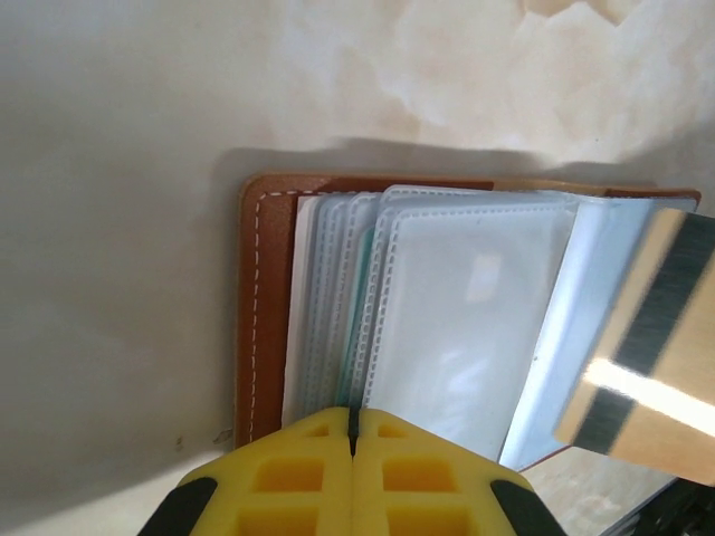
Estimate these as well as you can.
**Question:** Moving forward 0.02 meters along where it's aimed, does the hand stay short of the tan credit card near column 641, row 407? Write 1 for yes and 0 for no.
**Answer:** 1

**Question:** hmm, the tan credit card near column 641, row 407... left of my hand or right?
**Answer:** right

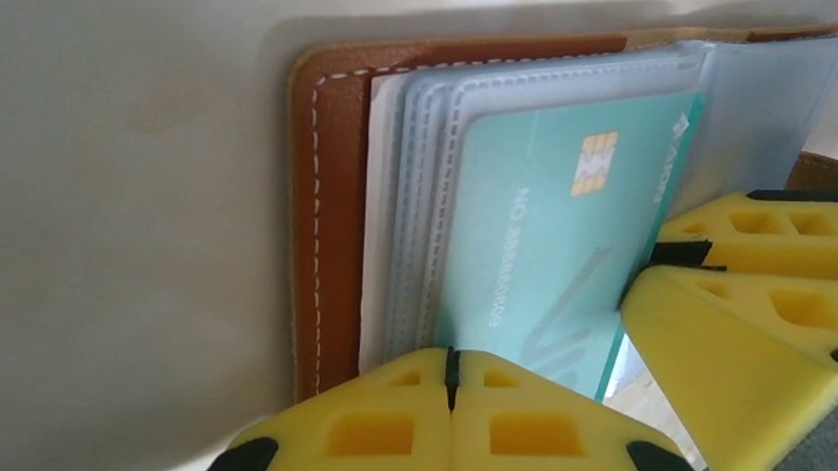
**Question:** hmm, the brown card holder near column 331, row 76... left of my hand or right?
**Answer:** left

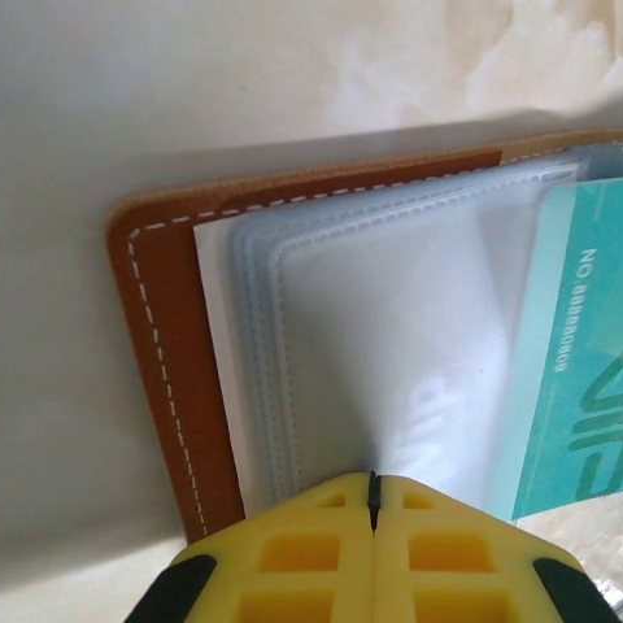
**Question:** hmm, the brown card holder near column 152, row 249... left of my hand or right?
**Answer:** left

